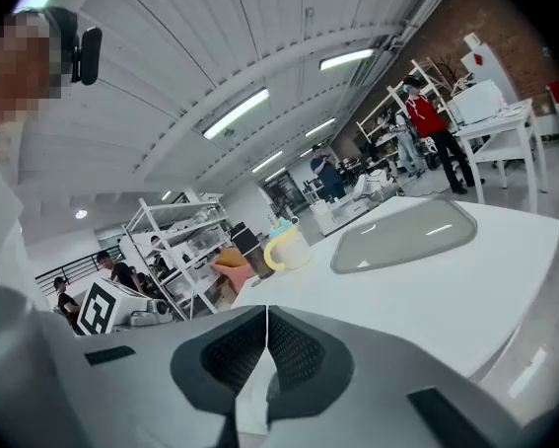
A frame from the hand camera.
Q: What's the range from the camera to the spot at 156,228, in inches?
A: 55.3 in
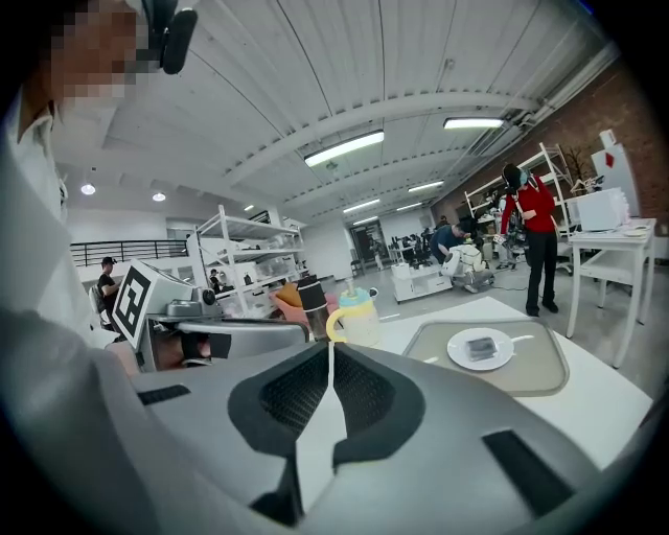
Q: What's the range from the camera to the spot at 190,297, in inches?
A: 5.2 in
